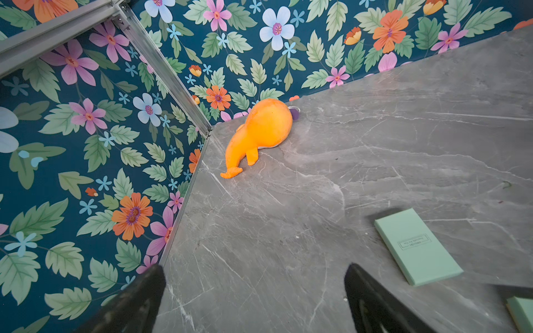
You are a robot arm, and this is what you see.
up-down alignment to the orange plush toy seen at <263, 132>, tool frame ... down: 1.7in
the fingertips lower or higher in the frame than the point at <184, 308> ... higher
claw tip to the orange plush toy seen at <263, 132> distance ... 14.6in
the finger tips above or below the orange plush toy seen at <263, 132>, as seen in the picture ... below
